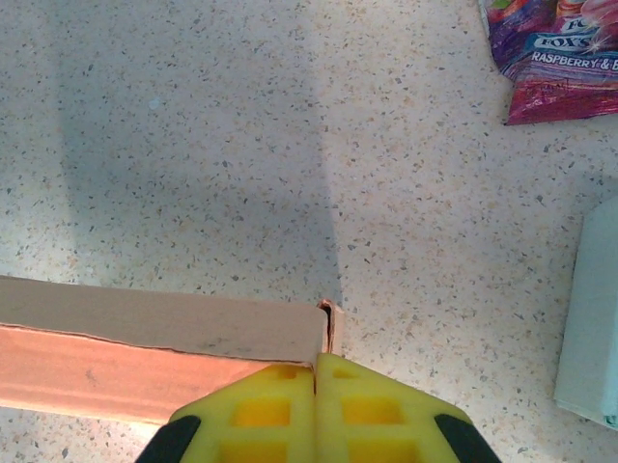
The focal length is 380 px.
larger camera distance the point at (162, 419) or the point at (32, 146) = The point at (32, 146).
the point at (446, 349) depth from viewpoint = 202mm.
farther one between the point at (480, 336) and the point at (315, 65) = The point at (315, 65).
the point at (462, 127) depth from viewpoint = 230mm.
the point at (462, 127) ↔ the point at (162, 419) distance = 217mm.
